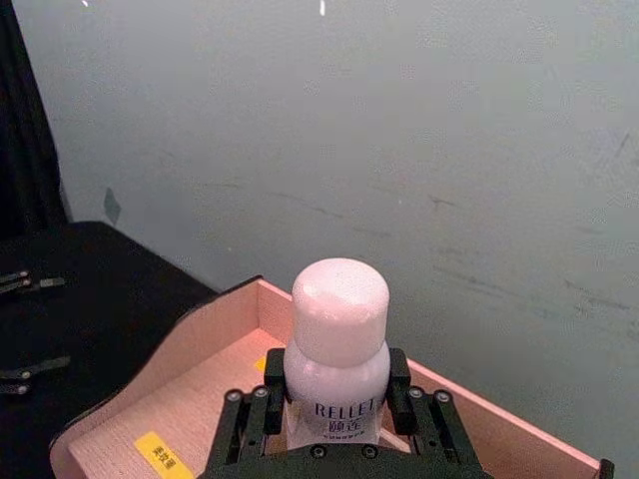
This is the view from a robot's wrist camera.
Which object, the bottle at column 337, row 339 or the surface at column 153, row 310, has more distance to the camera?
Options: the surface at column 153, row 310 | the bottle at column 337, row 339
the surface at column 153, row 310

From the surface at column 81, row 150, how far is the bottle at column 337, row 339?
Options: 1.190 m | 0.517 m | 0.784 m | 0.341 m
0.784 m

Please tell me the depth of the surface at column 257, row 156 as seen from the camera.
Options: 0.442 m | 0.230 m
0.442 m

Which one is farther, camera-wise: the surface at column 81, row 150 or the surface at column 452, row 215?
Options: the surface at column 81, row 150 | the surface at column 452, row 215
the surface at column 81, row 150

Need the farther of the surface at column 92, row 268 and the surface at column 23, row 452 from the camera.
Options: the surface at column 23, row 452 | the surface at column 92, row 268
the surface at column 92, row 268

